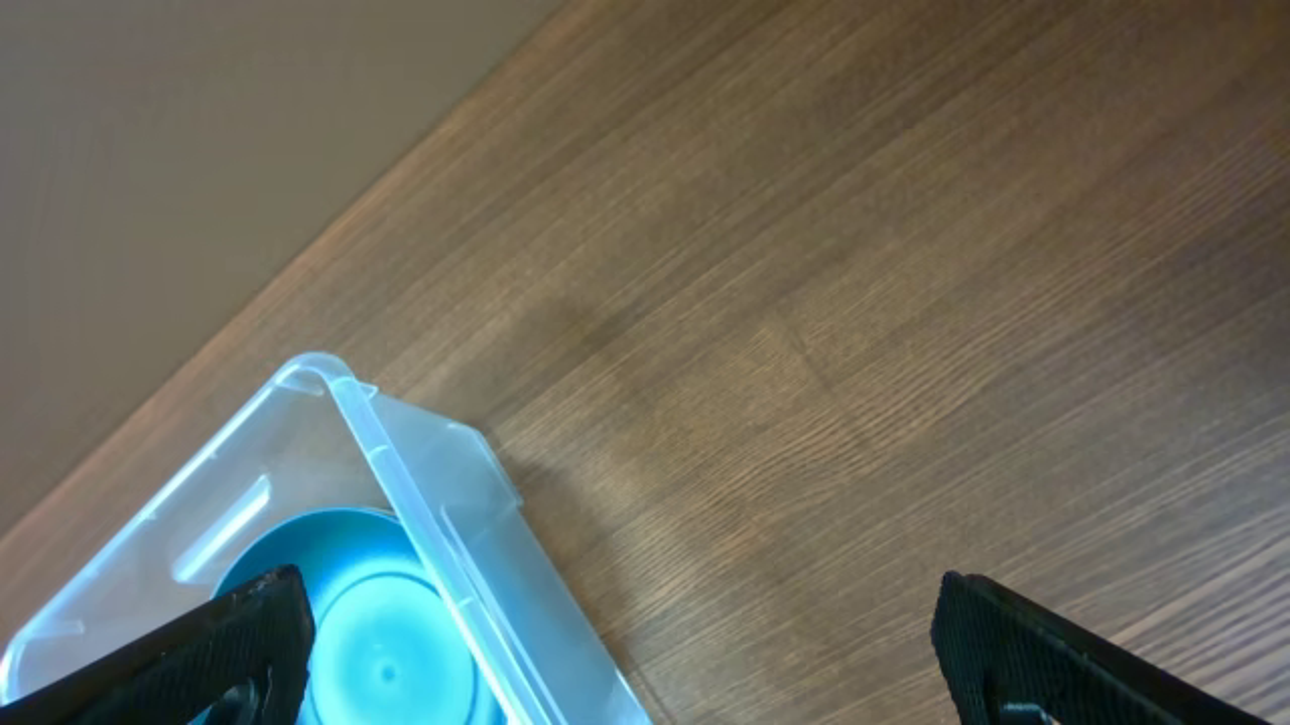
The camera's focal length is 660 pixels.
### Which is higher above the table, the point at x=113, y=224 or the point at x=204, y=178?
the point at x=113, y=224

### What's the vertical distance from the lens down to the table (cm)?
about 37.0 cm

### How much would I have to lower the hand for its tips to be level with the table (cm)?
about 27.6 cm

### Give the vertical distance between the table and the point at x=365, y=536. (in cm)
about 6.4 cm

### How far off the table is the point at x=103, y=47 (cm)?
about 18.3 cm

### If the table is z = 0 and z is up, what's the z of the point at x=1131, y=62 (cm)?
about 0.0 cm

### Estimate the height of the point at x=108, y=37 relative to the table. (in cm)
about 18.4 cm

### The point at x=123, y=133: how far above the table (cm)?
about 14.7 cm

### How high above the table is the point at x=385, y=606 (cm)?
about 4.1 cm

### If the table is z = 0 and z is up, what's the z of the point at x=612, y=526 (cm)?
about 0.0 cm

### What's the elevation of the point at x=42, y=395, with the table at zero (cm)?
about 6.3 cm

